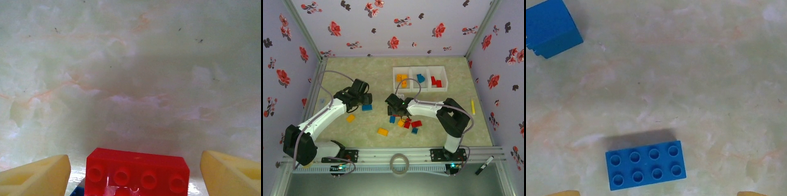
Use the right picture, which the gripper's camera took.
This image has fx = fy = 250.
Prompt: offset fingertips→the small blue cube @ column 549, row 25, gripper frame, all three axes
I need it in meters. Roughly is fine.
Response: 0.09 m left / 0.03 m up / 0.14 m forward.

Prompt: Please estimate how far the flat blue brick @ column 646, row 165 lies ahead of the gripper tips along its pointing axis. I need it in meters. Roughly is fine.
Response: ~0.09 m.

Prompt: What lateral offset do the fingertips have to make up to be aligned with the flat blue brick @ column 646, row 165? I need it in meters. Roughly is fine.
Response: 0.01 m left.

